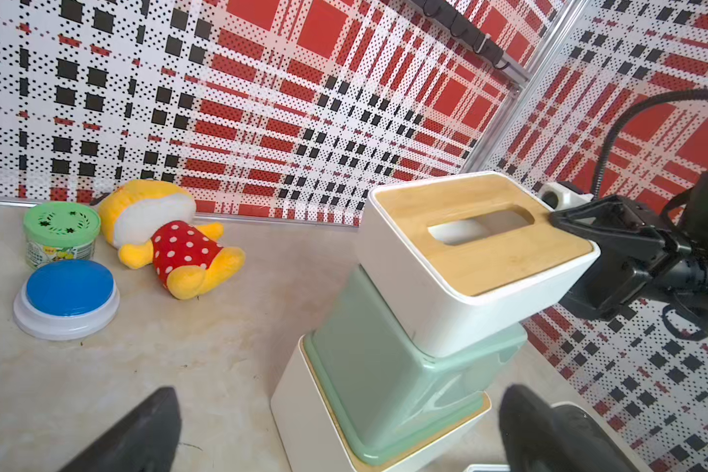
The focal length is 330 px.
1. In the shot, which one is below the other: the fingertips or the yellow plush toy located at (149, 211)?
the fingertips
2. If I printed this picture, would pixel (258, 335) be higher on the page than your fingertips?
yes
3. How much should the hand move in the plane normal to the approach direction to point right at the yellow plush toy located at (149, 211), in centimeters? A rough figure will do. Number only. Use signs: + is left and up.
[24, -10]
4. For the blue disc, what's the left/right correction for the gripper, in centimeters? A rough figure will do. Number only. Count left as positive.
28
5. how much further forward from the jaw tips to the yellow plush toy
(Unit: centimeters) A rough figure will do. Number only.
32
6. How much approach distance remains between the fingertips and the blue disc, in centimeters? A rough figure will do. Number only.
21
